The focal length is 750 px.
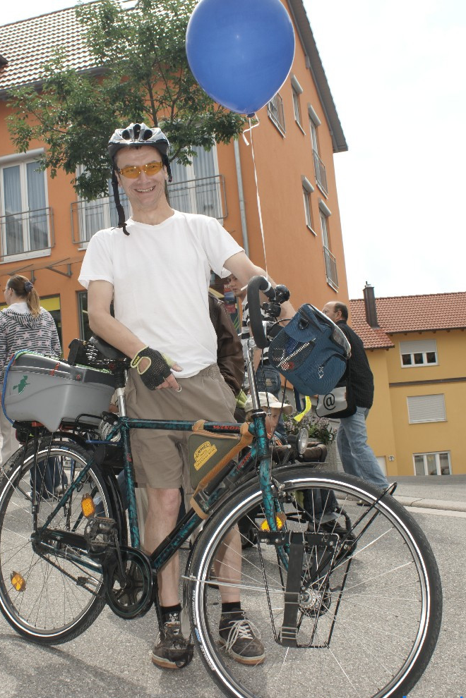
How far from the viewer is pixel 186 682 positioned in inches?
105

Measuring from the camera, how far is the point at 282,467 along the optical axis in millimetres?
2450

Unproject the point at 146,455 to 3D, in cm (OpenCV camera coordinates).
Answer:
(-34, 41, 289)

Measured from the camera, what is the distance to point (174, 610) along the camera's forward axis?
9.18 feet

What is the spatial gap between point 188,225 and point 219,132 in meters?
8.93

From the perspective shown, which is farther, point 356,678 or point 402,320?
point 402,320

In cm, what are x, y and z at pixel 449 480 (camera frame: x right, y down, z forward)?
(451, 275, 1559)

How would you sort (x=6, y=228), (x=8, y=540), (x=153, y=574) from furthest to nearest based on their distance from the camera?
(x=6, y=228) → (x=8, y=540) → (x=153, y=574)

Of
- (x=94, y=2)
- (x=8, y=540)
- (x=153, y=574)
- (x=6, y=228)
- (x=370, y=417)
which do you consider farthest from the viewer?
(x=370, y=417)

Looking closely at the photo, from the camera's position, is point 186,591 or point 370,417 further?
point 370,417

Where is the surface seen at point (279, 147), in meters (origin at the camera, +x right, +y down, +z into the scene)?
(1.15, -4.92, 18.20)

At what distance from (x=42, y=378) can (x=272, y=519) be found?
1.21 meters

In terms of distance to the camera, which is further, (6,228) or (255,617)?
(6,228)

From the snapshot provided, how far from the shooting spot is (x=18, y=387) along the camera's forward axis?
3.11 meters

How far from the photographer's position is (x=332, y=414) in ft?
21.4

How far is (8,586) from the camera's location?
3.20 metres

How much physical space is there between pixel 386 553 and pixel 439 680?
2.24 ft

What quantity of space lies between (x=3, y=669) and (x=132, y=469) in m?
0.88

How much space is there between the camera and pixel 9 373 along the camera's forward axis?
3.15 m

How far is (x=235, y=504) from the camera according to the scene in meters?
2.44

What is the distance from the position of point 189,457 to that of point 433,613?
99 centimetres

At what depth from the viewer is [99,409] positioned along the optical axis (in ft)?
10.3

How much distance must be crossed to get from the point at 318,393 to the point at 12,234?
654 inches
